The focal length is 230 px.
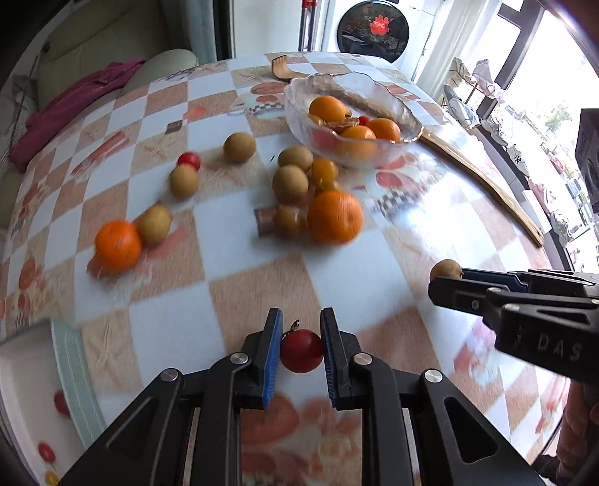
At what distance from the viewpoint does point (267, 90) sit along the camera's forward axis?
24.3cm

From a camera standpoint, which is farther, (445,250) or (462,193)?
(462,193)

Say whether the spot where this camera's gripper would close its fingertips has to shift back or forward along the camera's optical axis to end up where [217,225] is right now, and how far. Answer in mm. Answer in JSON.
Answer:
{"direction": "forward", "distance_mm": 31}

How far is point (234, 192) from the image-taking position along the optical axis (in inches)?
6.83

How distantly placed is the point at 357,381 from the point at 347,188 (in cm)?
15.3

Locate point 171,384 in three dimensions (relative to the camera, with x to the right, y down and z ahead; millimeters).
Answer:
(-44, 44, 60)

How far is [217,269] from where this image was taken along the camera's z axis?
14.8 centimetres

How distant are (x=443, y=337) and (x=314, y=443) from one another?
11.7cm

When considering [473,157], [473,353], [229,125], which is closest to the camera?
[473,353]

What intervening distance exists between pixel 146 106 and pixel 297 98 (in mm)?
225

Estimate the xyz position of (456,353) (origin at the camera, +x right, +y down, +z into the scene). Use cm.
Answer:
(11.9, 7.6, 13.7)

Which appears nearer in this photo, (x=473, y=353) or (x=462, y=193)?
(x=473, y=353)

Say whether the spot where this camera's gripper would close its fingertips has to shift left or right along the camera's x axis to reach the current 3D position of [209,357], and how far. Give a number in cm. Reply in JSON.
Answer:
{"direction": "left", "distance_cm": 5.7}

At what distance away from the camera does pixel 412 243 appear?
0.170 m

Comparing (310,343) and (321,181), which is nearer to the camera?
(310,343)

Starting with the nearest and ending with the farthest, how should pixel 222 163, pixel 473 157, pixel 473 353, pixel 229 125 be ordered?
pixel 473 353, pixel 222 163, pixel 229 125, pixel 473 157

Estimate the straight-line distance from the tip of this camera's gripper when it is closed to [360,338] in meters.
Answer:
0.043

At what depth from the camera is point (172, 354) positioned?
0.122 meters

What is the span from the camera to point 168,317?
13.1 centimetres

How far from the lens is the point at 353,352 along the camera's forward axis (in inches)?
3.31

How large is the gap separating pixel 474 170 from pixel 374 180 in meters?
0.151

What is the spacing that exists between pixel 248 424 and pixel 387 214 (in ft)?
0.606

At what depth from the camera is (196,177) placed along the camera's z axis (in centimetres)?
15.9

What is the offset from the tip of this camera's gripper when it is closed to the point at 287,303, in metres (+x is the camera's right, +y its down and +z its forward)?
(-0.009, -0.004, 0.013)

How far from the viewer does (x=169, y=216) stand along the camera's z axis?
14.6cm

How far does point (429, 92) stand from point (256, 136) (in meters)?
1.693

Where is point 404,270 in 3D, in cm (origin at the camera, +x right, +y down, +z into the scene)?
(7.7, 1.1, 16.0)
